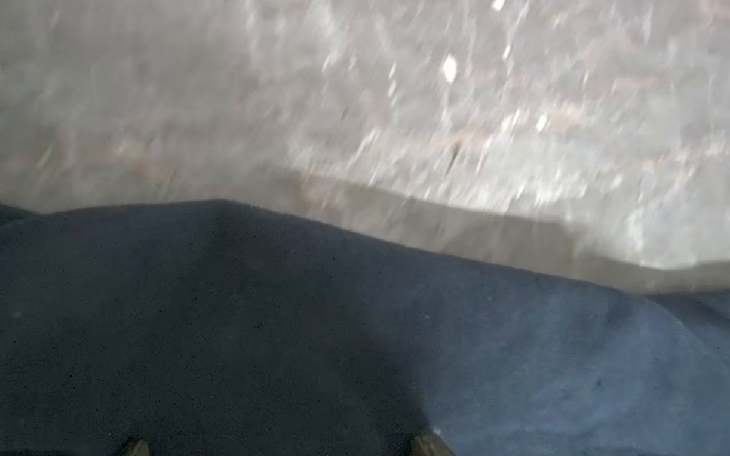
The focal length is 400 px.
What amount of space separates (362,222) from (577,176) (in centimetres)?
7.9

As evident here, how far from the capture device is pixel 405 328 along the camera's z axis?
0.107m

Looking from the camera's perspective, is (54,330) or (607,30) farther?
(607,30)

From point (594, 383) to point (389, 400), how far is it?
0.059m

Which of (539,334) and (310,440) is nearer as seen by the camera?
(310,440)

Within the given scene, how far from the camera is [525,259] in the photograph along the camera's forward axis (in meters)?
0.140

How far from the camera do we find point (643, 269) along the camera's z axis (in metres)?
0.163

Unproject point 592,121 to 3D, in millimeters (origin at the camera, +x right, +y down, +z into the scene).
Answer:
(73, -33, 155)

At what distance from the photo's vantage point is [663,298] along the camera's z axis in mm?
163

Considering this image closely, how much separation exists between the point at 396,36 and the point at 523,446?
0.364ft

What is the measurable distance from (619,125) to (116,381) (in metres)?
0.174

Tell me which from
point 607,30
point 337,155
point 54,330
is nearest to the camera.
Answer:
point 54,330

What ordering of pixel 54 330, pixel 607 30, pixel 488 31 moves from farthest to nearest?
pixel 607 30, pixel 488 31, pixel 54 330

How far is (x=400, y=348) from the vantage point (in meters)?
0.106

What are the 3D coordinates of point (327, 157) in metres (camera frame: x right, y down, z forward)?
(-0.011, -0.018, 0.111)

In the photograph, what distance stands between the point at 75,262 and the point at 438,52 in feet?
0.371

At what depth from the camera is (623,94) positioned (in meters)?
0.162

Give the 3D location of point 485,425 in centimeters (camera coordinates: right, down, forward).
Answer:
(3.0, 4.8, 11.1)

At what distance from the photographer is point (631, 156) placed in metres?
0.163

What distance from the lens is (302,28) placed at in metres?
0.109

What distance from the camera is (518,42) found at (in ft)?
0.466

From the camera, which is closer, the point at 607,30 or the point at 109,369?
the point at 109,369

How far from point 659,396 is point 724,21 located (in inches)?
5.50
